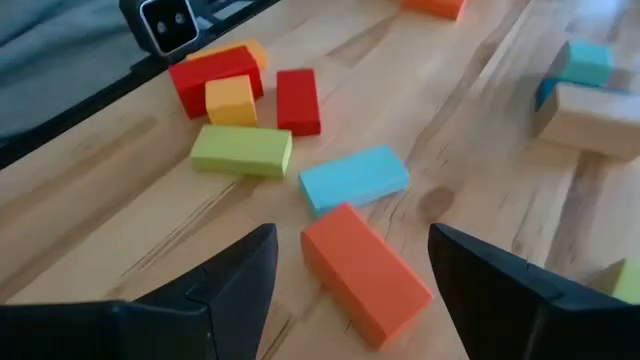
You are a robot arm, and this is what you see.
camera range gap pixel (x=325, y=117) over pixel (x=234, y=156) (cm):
4.2
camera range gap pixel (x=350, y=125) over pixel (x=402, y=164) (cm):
4.3
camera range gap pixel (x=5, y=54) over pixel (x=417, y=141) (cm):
6.5
